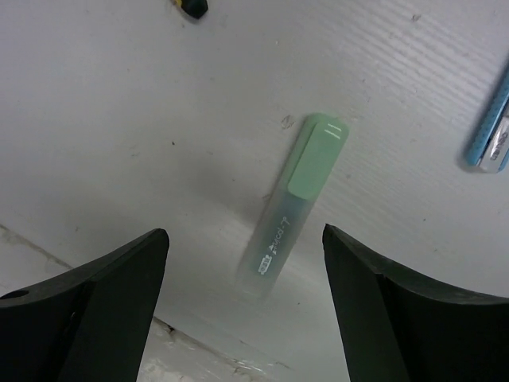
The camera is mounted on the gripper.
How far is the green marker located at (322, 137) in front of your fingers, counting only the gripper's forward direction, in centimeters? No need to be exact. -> Approx. 5cm.
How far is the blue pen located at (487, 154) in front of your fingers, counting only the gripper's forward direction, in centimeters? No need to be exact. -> Approx. 4cm.
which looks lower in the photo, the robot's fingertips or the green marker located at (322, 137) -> The robot's fingertips.
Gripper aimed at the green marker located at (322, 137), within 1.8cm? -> No.
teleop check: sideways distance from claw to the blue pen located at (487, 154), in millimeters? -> 129mm right.
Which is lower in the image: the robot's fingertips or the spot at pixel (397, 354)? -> The spot at pixel (397, 354).
